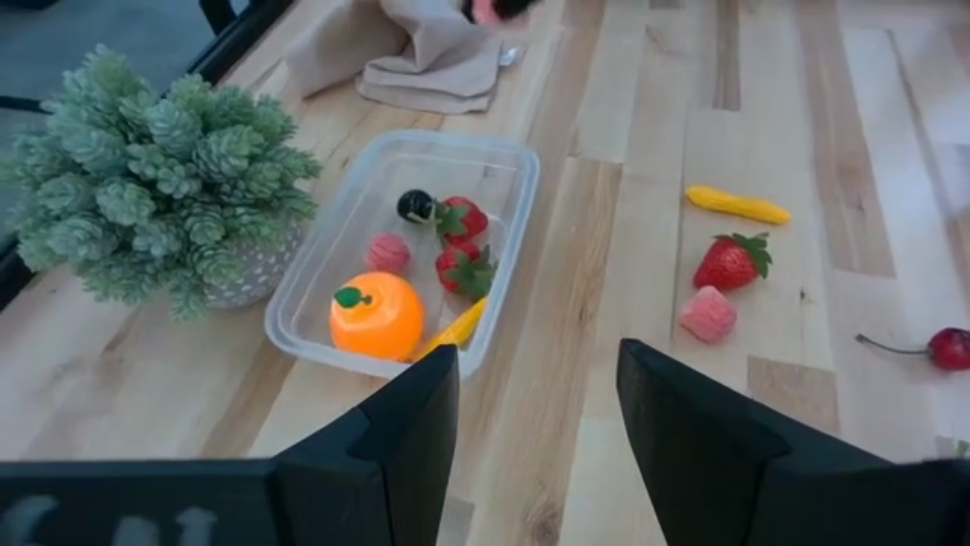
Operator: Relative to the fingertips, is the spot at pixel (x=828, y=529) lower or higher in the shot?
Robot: Lower
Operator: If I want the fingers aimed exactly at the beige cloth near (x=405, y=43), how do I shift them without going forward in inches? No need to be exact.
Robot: Left 4 inches, up 4 inches
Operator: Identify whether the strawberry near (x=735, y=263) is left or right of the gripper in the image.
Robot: Right
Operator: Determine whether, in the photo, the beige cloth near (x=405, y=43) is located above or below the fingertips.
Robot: Above
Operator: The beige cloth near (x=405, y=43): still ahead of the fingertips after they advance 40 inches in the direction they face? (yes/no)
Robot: No
